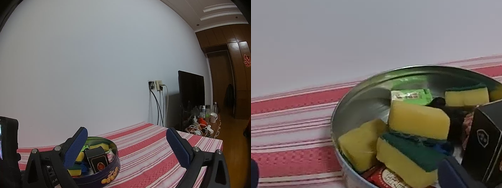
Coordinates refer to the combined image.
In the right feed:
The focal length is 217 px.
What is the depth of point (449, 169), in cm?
9.6
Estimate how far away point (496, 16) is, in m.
0.46
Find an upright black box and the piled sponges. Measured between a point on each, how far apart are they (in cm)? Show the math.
Upright black box: pixel (496, 141), depth ≈ 17.0 cm
Piled sponges: pixel (417, 120), depth ≈ 23.7 cm
Gap across the image ≈ 6.7 cm
Depth gap = 23.7 - 17.0 = 6.7 cm
Total distance = sqrt(gap across the image^2 + depth gap^2) = sqrt(6.7^2 + 6.7^2) = 9.5 cm
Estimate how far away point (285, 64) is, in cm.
45.9
